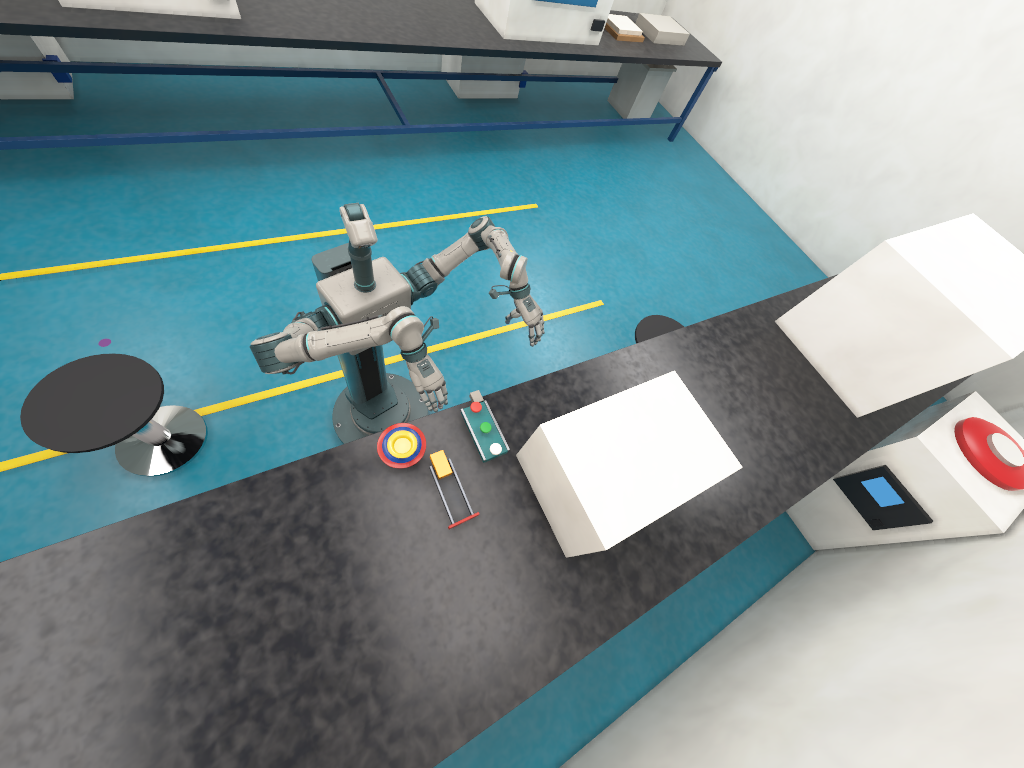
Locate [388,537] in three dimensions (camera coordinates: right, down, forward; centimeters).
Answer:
(-40.1, 49.8, 122.3)

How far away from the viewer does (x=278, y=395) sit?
2.202 m

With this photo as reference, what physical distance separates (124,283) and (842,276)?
4.024 metres

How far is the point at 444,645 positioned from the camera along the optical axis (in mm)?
1124

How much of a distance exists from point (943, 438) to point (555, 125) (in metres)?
3.917

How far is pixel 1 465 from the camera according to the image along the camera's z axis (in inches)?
69.17

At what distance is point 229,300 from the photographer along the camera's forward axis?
2.409 meters

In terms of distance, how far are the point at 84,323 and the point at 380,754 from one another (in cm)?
272.5

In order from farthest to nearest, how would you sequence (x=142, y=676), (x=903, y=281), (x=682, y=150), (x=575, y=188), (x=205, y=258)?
(x=682, y=150) → (x=575, y=188) → (x=205, y=258) → (x=903, y=281) → (x=142, y=676)

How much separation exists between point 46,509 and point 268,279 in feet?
5.239

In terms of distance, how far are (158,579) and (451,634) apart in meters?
0.832

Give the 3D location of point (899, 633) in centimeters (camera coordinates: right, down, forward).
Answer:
(151.3, 97.4, 147.0)

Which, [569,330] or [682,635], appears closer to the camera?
[682,635]

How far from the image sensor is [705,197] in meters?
4.343

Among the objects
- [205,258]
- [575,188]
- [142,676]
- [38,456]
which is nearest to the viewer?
[142,676]

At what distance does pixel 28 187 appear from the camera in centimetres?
245.6

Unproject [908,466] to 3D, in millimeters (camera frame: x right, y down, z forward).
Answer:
(2053, 427, 1950)

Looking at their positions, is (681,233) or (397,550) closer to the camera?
(397,550)

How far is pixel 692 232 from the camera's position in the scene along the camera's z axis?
3.953 metres

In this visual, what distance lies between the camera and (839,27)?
11.473 ft

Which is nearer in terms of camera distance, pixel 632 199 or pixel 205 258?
pixel 205 258

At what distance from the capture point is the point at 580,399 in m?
1.638

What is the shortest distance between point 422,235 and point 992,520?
371.0 centimetres
